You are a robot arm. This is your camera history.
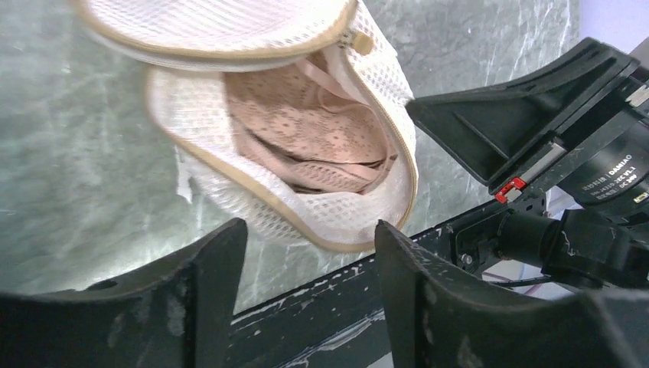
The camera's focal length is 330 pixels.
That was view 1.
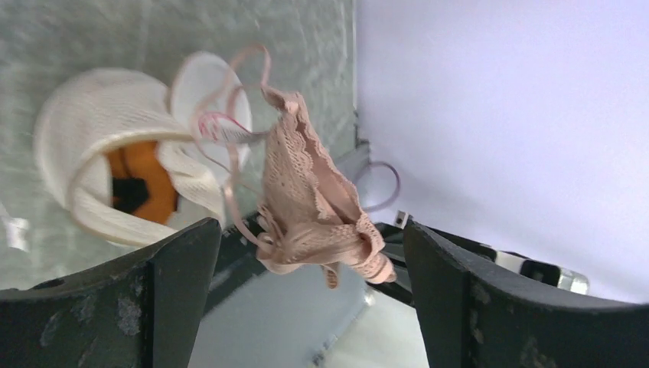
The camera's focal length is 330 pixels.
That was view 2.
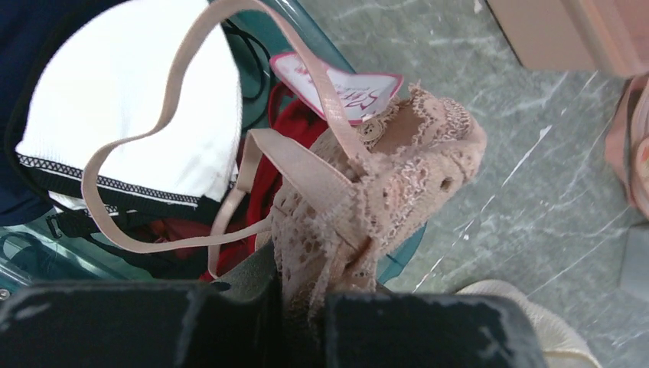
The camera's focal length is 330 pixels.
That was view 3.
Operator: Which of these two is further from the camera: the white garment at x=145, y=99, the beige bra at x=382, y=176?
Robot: the white garment
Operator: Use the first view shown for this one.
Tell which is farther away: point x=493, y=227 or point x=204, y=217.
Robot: point x=493, y=227
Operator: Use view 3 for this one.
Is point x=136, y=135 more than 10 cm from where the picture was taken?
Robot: yes
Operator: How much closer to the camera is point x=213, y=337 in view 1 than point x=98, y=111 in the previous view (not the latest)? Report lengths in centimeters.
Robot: 13.0 cm
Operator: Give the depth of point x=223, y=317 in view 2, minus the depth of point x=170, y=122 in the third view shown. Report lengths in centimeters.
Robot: 32.8 cm
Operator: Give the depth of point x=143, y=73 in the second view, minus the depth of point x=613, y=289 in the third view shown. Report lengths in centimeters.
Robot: -16.1 cm
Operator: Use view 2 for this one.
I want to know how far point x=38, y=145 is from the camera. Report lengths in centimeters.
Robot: 30.0 cm
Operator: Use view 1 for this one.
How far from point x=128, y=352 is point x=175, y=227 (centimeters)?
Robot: 20.0 cm
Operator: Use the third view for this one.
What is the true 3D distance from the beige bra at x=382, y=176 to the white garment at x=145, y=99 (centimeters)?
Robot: 19.6 cm
